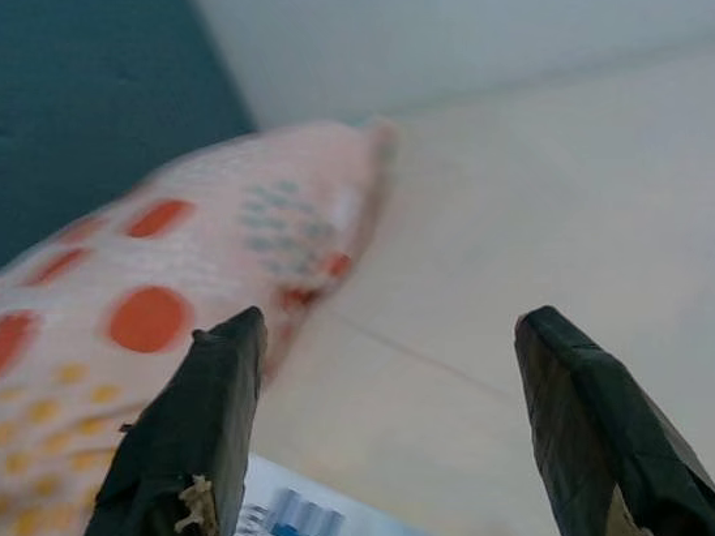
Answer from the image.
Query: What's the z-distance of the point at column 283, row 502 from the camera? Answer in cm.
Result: Estimated at 28.5 cm.
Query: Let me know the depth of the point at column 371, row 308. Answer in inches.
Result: It's 18.3 in away.
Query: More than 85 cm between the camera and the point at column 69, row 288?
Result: nope
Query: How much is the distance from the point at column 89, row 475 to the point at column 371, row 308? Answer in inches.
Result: approx 9.7 in
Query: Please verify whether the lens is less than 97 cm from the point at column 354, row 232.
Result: yep
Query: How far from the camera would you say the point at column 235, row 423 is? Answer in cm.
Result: Around 7.8 cm.
